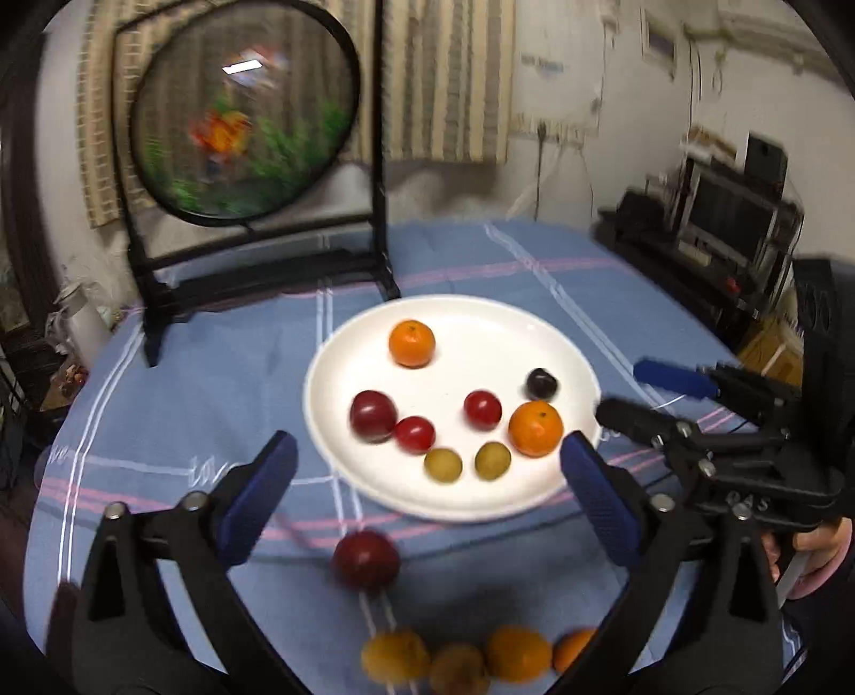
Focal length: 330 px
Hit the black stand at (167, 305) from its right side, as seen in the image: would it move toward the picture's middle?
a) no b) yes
a
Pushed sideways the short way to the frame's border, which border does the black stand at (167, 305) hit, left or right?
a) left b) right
a
